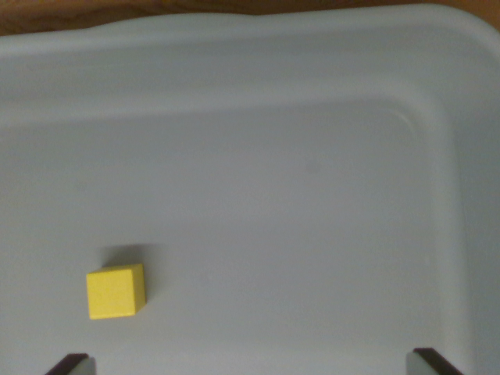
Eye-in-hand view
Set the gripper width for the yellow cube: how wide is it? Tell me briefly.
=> About 54 millimetres.
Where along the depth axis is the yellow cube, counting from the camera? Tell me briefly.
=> The depth is 452 millimetres.
